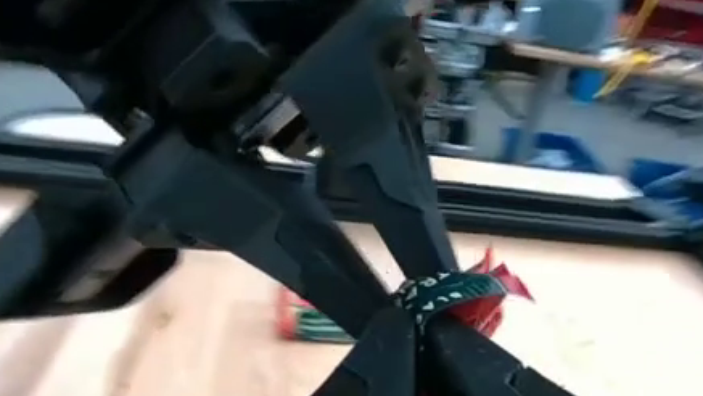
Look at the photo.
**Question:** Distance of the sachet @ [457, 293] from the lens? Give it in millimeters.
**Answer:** 101 mm from the camera.

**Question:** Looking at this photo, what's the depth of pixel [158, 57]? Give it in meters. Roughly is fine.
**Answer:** That's 0.12 m.

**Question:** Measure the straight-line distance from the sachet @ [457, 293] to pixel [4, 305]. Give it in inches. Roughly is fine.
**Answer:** Around 5 in.

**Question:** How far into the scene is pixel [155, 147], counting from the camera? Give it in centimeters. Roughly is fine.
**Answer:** I'd say 13 cm.

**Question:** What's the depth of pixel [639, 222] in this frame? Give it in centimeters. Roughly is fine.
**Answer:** About 57 cm from the camera.

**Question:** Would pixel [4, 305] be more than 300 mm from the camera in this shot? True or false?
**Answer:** false

